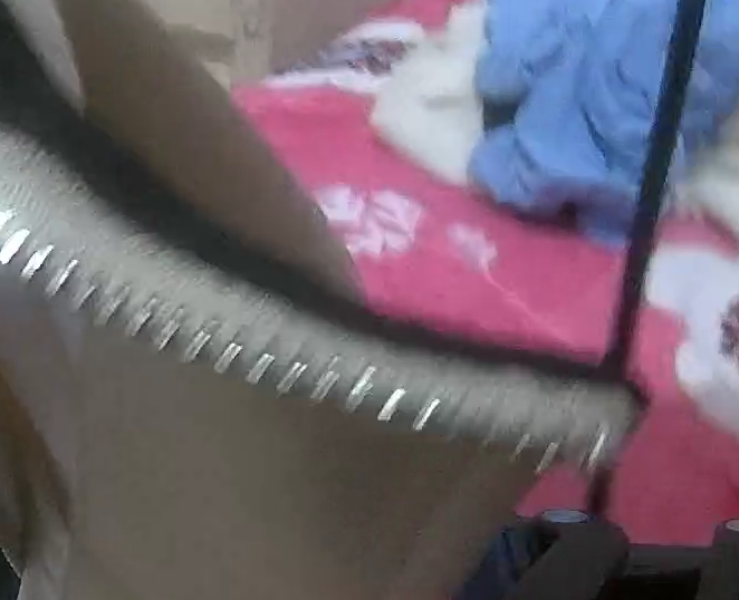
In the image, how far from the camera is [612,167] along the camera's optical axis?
489mm

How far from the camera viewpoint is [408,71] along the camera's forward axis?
0.575 m

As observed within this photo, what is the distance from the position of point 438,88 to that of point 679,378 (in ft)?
0.893

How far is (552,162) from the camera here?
486 mm

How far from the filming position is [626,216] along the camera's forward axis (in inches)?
19.93

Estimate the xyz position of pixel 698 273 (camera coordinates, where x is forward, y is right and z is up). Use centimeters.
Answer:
(47.2, 19.6, 1.4)

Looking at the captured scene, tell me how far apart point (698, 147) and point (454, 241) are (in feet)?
0.626

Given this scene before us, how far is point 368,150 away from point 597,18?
0.174 metres

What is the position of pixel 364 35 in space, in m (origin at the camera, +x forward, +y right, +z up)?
(0.764, 0.001, 0.247)

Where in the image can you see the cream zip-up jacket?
(195, 547)

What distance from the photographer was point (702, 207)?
0.534 meters

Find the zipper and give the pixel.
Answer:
(84, 257)

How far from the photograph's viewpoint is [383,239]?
46.3 cm

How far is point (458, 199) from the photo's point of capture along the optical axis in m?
0.512

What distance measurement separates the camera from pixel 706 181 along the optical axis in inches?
20.81
